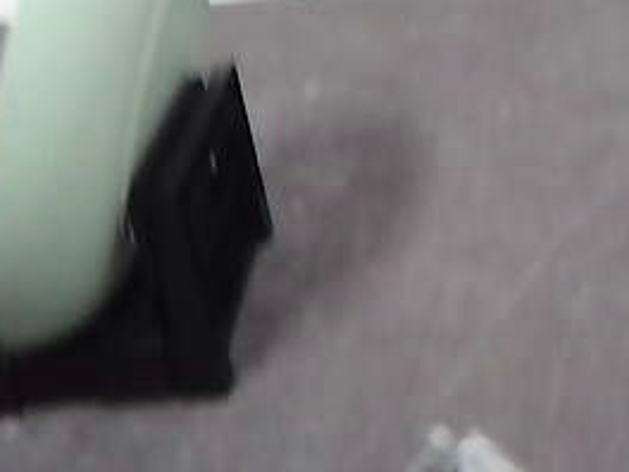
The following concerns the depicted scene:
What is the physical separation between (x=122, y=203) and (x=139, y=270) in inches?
1.32

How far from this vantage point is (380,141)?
52.6cm

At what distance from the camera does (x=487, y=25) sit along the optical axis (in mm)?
647

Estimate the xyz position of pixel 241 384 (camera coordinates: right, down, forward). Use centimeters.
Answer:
(-2.5, 5.1, 37.3)

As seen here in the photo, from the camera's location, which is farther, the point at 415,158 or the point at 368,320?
the point at 415,158

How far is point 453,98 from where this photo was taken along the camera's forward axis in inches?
21.88

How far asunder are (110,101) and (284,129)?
0.259m

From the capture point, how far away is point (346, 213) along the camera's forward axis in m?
0.467

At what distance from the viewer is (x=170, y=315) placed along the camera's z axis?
35.7 cm

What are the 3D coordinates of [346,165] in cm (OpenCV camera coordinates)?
(1.5, -3.3, 50.8)

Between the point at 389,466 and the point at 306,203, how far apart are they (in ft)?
0.592

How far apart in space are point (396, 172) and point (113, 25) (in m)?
0.221

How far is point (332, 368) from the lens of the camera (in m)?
0.372

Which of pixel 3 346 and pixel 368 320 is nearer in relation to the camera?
pixel 3 346

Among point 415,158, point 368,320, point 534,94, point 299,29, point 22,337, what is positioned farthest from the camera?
point 299,29

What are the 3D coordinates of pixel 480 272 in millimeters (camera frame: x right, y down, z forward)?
(63, 14, 406)

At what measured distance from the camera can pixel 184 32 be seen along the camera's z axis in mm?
369

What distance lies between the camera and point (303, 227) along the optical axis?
46.3cm

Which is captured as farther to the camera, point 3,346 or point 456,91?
point 456,91

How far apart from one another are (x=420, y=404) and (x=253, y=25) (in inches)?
16.57

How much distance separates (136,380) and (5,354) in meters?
0.043

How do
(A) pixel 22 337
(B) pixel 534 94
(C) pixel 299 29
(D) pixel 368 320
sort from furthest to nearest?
(C) pixel 299 29, (B) pixel 534 94, (D) pixel 368 320, (A) pixel 22 337

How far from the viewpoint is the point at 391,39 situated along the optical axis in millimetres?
650
